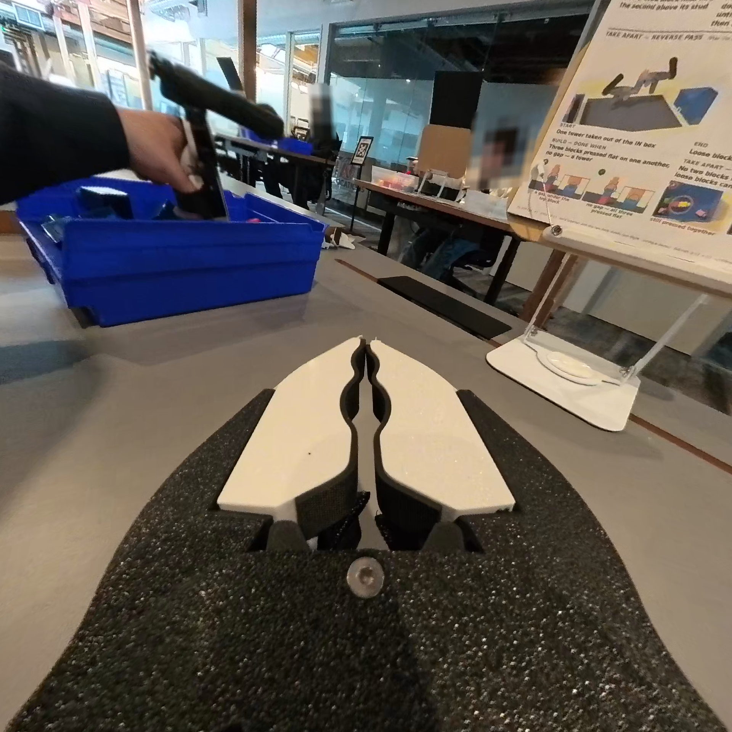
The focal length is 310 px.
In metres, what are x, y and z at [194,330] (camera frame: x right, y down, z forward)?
(-0.184, -0.038, 0.330)

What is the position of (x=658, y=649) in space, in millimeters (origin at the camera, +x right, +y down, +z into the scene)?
(42, 41, 44)

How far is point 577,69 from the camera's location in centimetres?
35.4

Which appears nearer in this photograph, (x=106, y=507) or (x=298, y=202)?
(x=106, y=507)

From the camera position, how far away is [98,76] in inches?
195.80

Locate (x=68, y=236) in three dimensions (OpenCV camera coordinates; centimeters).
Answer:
(-23.5, -10.2, 24.3)

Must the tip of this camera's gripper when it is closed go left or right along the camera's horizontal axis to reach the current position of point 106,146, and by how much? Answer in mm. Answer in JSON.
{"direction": "left", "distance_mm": 234}

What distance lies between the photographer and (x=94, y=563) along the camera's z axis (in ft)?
0.49

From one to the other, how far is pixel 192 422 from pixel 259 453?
18.9 cm

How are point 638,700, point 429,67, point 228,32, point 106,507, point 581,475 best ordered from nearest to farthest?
1. point 638,700
2. point 106,507
3. point 581,475
4. point 429,67
5. point 228,32

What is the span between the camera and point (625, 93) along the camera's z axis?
337mm

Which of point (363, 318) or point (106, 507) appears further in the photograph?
point (363, 318)

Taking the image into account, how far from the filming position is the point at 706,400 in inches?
82.14

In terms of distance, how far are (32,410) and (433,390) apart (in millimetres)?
276

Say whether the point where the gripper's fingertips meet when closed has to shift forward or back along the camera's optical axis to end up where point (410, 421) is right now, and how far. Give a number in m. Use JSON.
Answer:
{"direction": "back", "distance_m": 0.060}

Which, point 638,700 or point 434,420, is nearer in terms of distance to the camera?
point 638,700

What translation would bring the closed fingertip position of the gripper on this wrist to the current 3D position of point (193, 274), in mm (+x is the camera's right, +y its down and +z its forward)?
(-188, -89, 190)

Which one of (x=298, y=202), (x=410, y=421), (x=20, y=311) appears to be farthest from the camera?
(x=298, y=202)

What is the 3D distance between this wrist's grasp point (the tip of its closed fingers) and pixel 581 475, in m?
0.25

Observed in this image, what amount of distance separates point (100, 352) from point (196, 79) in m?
0.29

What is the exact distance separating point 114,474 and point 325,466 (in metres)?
0.19

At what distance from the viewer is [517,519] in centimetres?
6.0

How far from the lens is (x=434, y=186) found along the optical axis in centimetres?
196.3

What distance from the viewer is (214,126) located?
4168mm

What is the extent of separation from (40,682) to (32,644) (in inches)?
0.61

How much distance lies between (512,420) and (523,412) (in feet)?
0.08

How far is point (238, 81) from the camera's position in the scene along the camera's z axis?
2.79 metres
